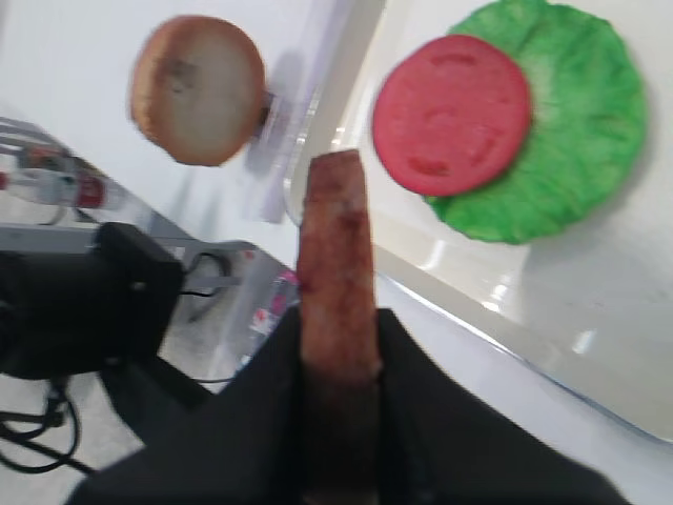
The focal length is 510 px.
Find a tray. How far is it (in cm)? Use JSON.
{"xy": [575, 302], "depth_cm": 25.6}
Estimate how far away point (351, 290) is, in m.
0.090
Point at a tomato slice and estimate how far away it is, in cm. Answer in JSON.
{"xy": [452, 109], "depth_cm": 26.5}
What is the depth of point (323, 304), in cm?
9.0
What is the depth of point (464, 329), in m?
0.288
